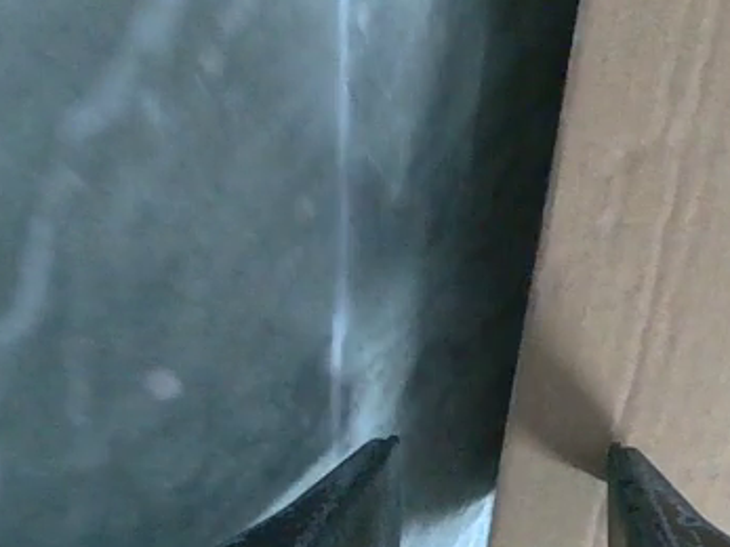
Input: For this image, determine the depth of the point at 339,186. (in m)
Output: 0.135 m
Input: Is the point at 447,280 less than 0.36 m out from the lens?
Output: Yes
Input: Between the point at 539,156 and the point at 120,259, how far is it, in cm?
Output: 10.1 cm
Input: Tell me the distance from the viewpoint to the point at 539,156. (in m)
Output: 0.184 m
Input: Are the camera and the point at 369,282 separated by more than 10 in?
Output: No
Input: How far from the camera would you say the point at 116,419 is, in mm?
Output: 115 mm
